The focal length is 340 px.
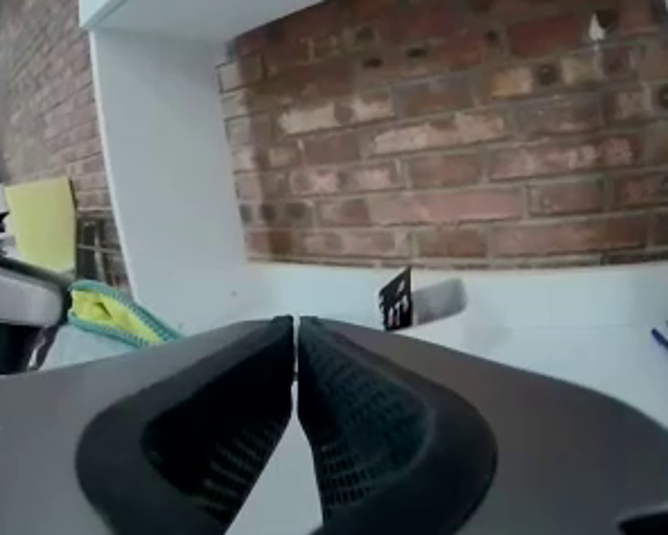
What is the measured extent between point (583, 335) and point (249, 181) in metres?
0.629

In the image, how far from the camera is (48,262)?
3.397ft

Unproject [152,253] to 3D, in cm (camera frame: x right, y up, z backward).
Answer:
(-27.1, 0.9, -48.0)

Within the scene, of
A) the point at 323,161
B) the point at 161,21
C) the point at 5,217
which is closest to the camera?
the point at 161,21

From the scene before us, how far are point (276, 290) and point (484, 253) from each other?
0.363 m

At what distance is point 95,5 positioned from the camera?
28.2 centimetres

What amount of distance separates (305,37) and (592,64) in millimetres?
463

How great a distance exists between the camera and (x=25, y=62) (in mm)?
1029

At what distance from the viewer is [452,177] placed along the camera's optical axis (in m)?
0.509

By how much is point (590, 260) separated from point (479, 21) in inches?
15.47

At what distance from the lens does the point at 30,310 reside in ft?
0.536

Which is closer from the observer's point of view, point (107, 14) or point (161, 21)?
point (107, 14)

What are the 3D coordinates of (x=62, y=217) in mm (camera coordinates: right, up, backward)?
(-1018, 125, -1063)

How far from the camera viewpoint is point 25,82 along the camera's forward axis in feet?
3.531

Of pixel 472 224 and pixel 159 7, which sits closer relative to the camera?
pixel 159 7

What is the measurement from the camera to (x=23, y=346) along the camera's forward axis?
0.197 metres

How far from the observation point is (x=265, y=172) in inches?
25.81

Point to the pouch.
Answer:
(113, 312)
